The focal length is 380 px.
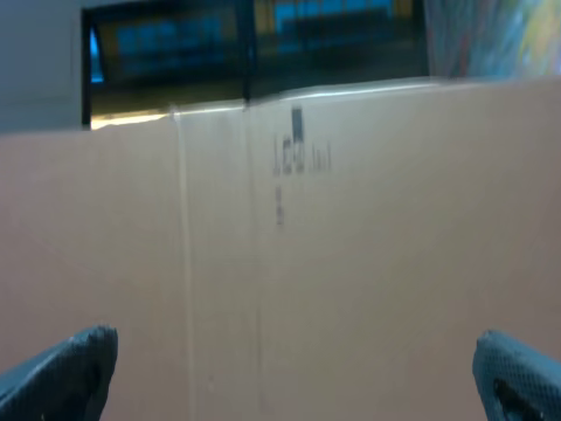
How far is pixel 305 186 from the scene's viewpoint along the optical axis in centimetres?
70.9

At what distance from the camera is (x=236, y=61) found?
2.59m

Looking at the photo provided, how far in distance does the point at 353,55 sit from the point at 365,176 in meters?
2.05

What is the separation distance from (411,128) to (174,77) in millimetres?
2330

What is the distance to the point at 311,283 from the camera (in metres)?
0.70

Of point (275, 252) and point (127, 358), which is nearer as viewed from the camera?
point (275, 252)

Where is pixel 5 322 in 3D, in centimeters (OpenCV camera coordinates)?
(-58.3, 23.7, 81.9)

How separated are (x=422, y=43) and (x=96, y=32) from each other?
7.418 feet

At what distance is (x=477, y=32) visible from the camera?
4.877 feet

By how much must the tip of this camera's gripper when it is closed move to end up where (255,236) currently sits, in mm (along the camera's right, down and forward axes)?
(-50, 15, 628)

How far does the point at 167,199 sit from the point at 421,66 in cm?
217.0

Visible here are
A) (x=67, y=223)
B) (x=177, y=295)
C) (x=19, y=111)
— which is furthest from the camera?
(x=19, y=111)

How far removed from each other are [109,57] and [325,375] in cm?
278.6

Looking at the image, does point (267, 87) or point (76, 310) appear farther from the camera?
point (267, 87)

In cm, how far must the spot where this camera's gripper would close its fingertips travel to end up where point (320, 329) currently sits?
62.5

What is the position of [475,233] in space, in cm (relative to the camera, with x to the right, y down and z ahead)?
(34.0, 4.0, 64.6)

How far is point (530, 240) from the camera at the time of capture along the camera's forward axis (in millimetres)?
628

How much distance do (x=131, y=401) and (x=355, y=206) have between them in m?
0.58

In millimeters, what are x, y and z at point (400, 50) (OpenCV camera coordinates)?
(777, -1034, 2410)

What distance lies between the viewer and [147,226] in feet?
2.52

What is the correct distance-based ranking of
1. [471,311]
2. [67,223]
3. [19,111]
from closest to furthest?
[471,311] → [67,223] → [19,111]

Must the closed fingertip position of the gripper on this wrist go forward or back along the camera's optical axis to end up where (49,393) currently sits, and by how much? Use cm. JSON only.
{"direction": "back", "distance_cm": 2.1}

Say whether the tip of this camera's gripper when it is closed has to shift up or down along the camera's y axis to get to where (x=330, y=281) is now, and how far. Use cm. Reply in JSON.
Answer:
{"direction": "down", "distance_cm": 9.4}

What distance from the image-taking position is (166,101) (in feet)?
8.73

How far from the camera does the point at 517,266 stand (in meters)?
0.63

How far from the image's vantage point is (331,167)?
70.2 cm

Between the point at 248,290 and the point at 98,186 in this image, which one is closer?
the point at 248,290
